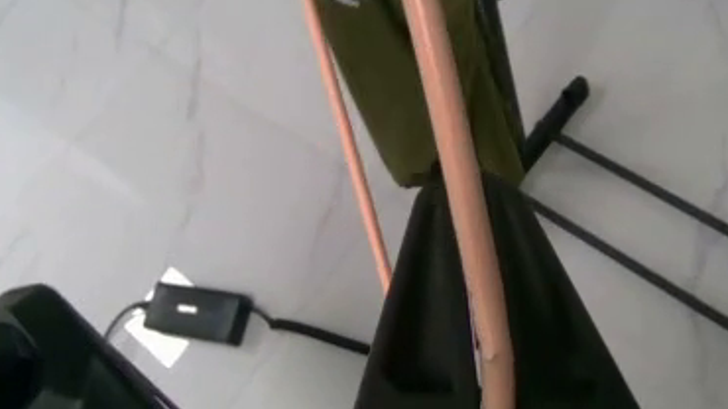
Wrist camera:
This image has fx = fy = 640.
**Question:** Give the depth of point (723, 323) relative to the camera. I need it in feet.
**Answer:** approx. 3.3 feet

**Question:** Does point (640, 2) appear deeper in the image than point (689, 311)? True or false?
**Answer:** true

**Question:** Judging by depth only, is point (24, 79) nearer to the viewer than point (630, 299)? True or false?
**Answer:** false

